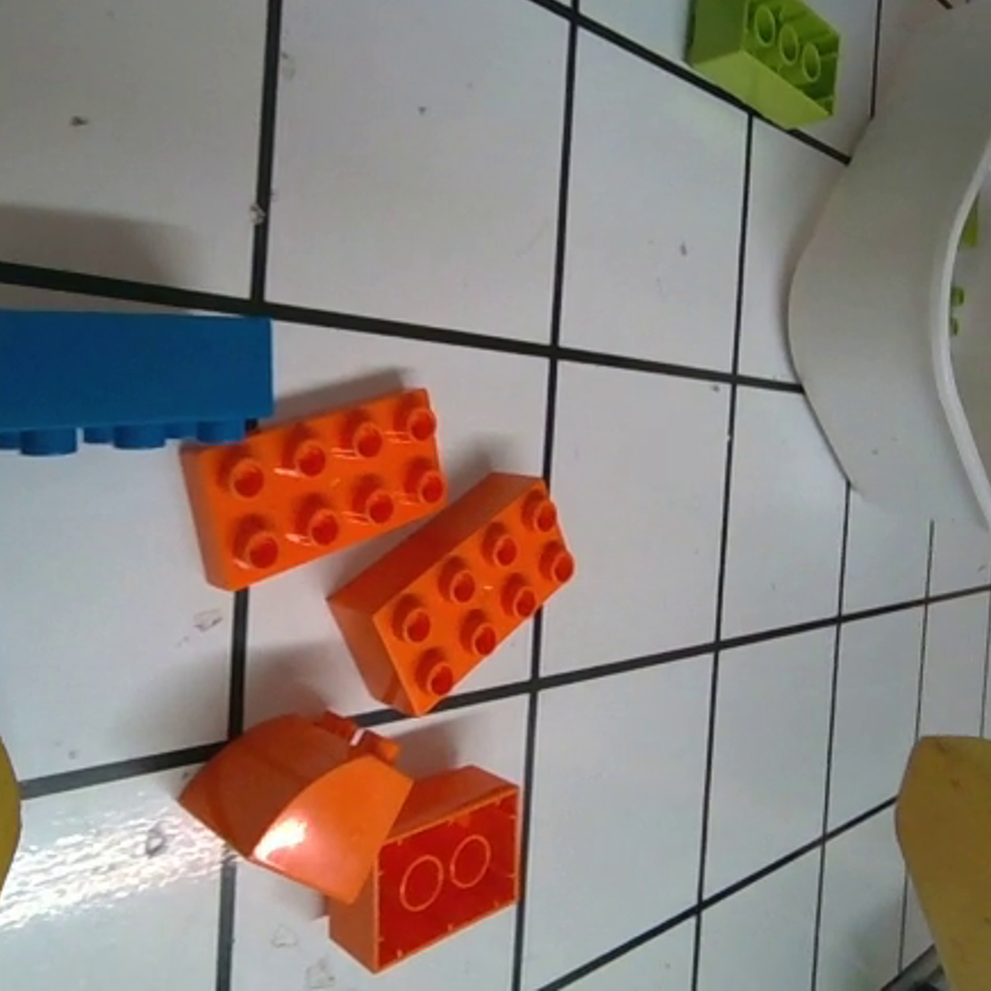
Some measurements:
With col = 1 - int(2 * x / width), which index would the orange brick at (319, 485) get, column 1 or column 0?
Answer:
column 1
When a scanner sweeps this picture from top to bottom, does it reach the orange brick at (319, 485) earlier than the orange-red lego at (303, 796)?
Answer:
yes
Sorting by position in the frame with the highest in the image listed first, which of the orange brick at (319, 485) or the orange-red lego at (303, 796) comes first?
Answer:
the orange brick
